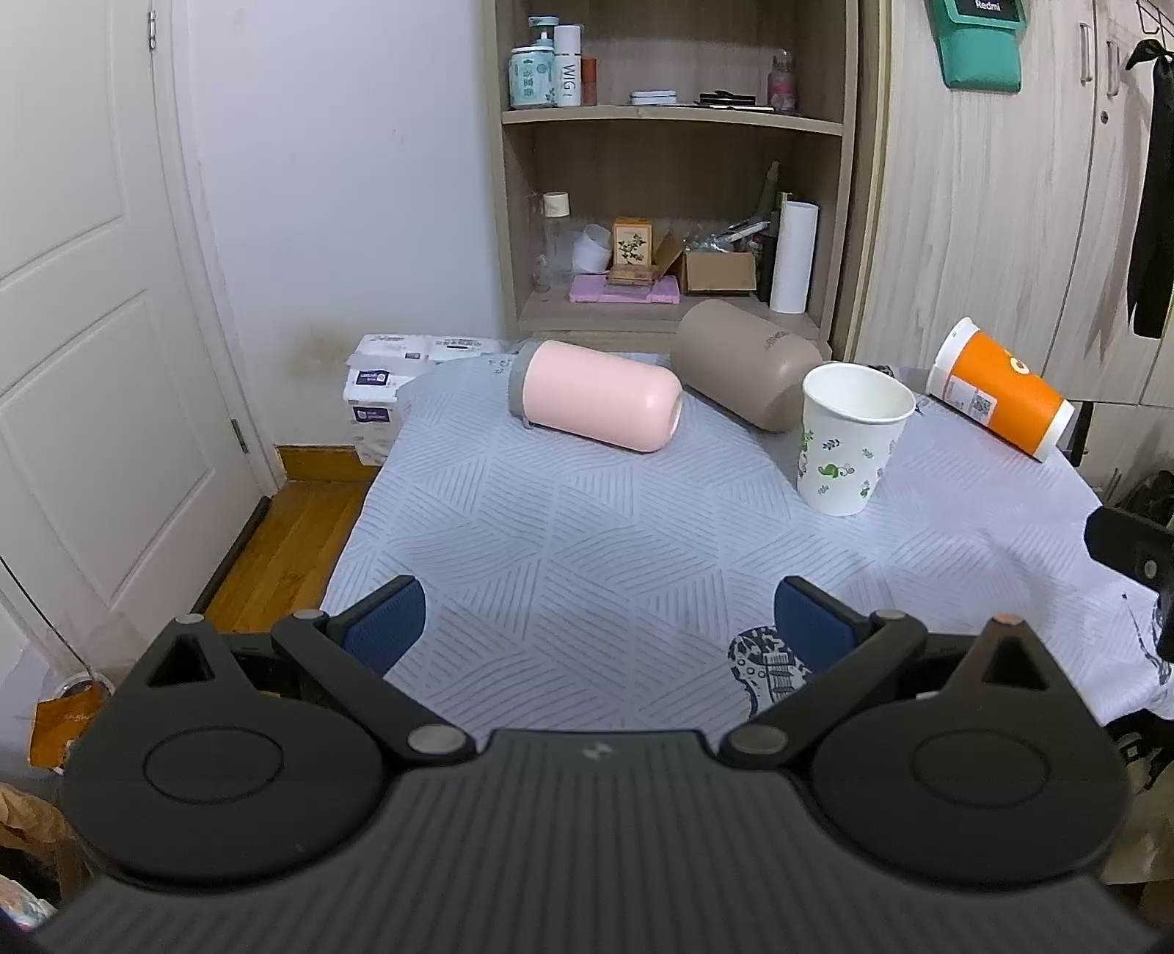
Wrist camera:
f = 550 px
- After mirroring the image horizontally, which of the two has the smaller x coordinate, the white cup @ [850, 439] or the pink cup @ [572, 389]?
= the white cup
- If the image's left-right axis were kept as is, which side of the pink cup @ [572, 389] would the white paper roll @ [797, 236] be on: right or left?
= right
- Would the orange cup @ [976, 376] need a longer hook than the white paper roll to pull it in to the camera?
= no
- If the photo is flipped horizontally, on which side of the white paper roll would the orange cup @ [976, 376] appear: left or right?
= left
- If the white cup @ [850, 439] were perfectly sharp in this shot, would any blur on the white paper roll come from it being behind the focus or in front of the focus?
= behind the focus
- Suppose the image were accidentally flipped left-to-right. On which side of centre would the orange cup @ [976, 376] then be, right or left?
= left
